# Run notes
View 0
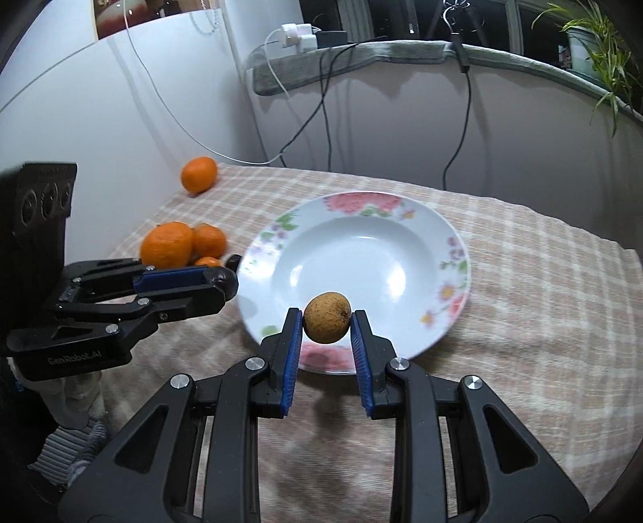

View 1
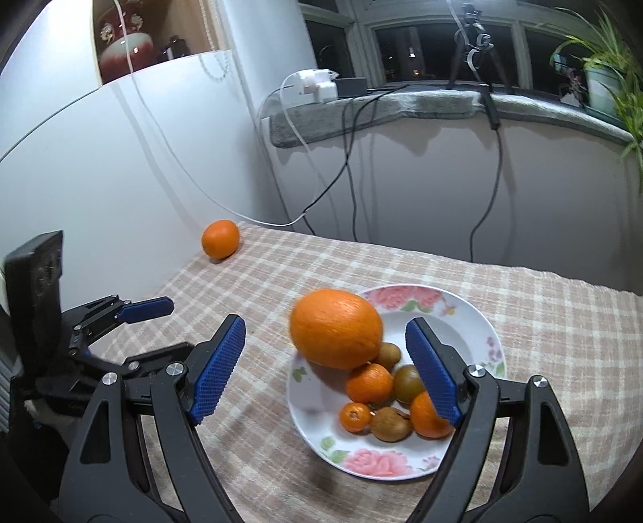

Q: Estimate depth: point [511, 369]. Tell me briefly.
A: Around 16.1 cm.
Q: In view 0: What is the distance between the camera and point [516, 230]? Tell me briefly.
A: 21.3 cm.
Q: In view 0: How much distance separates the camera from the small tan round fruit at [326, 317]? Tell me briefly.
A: Depth: 11.9 cm.
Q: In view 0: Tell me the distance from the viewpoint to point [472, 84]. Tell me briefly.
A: Roughly 27.0 cm from the viewpoint.
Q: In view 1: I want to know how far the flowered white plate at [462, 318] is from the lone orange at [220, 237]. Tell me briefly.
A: Approximately 37.8 cm.
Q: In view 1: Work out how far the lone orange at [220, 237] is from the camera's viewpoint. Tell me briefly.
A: Approximately 40.1 cm.
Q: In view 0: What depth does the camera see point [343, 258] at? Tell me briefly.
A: About 22.4 cm.
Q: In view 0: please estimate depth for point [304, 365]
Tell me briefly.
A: 13.2 cm from the camera.
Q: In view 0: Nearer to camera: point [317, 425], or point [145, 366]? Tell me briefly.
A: Point [317, 425] is nearer the lens.
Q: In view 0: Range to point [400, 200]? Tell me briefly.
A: Somewhere near 22.7 cm.
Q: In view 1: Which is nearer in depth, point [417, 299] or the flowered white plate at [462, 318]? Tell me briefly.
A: Pretty sure it's the flowered white plate at [462, 318].
